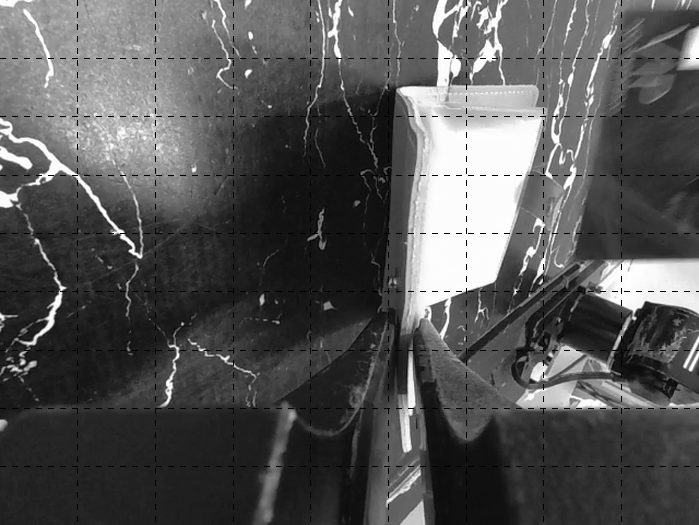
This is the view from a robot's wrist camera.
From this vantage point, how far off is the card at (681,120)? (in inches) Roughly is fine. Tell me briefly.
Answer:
6 inches or so.
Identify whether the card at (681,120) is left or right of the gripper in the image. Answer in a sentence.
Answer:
For the card at (681,120), it's right.
